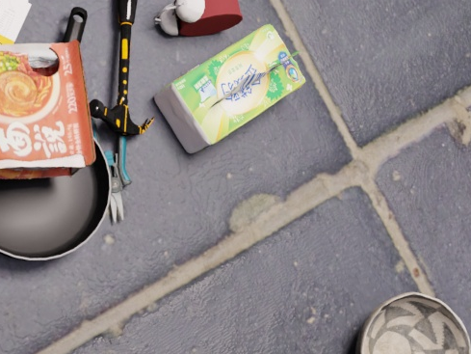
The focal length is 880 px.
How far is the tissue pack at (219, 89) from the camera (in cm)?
122.4
